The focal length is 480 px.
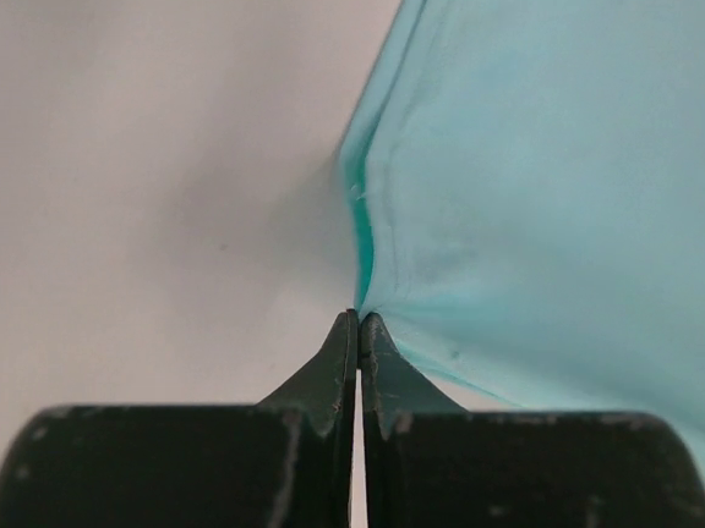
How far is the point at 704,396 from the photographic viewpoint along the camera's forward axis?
0.241 meters

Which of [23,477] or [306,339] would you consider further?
[306,339]

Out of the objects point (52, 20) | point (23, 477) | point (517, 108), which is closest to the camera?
point (23, 477)

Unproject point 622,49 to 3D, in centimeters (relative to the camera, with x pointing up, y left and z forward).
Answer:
(10.6, -13.3, 23.3)

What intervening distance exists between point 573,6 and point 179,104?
18.8 centimetres

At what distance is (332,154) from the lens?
209 mm

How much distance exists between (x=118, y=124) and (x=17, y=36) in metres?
0.043

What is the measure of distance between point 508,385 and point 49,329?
0.199m

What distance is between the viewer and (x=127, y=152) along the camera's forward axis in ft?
0.623

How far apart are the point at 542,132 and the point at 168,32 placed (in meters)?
0.170

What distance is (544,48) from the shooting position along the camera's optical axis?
0.737ft

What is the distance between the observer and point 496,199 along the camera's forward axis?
22.4 centimetres

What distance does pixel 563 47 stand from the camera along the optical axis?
22.7 cm

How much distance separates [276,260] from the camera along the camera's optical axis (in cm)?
20.7

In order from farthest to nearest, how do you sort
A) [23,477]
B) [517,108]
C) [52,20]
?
[517,108]
[52,20]
[23,477]

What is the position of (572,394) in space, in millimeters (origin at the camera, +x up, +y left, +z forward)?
(-64, -108, 232)

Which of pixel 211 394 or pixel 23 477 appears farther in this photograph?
pixel 211 394

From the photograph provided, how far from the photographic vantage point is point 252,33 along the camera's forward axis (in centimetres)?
19.6

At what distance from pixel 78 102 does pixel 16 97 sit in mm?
20

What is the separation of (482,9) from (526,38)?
2.5cm

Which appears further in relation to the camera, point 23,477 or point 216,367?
point 216,367

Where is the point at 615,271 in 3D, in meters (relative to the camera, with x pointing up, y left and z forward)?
(-0.004, -0.131, 0.236)

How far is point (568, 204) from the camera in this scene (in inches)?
9.07
